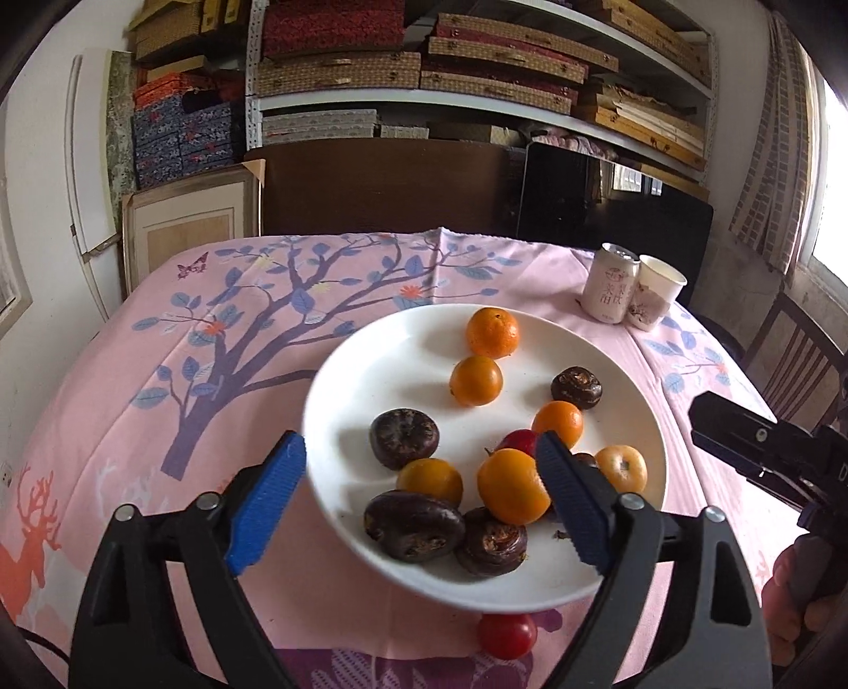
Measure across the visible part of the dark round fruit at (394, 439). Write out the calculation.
Physical size ~ 4.1 cm
Opposite edges: (372, 449), (434, 422)
Size in the image = sqrt((434 - 372)**2 + (449 - 422)**2) = 68 px
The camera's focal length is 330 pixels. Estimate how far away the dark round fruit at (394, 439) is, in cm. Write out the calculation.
Distance from the camera = focal length * physical size / size in the image = 330 * 4.1 / 68 = 19.9 cm
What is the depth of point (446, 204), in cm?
100.3
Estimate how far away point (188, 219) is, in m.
0.86
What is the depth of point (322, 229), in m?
1.00
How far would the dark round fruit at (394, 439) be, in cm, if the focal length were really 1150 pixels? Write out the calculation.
Distance from the camera = focal length * physical size / size in the image = 1150 * 4.1 / 68 = 69.3 cm
